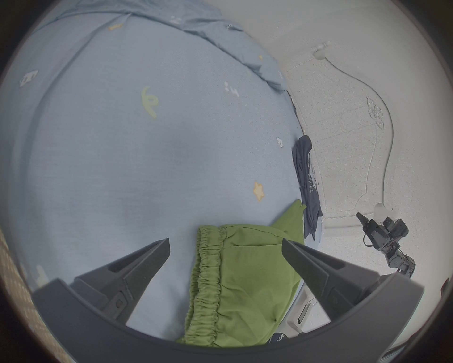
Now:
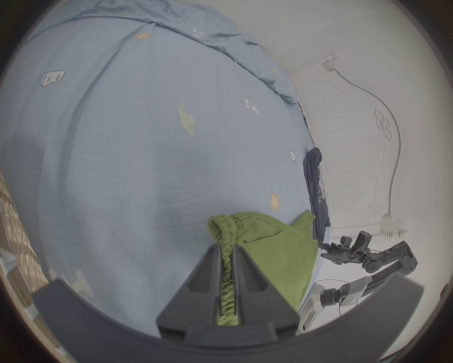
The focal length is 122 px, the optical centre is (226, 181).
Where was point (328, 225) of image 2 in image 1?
[320, 214]
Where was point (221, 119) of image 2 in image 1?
[193, 101]
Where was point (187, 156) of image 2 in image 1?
[148, 141]
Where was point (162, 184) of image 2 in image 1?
[118, 172]
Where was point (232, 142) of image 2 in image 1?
[205, 125]
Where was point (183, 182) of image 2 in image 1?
[142, 170]
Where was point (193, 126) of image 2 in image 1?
[157, 108]
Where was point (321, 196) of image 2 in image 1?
[312, 185]
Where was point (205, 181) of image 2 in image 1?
[170, 168]
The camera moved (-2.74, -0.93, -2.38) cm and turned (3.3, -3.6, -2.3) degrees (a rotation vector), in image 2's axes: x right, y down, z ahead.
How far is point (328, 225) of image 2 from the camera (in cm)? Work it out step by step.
Same point in image 1: (320, 214)
Lens distortion: too large to triangulate
Depth by eye ~ 55.8 cm
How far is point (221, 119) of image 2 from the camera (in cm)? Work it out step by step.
Same point in image 1: (193, 101)
Lens distortion: too large to triangulate
Depth by eye ~ 20.1 cm
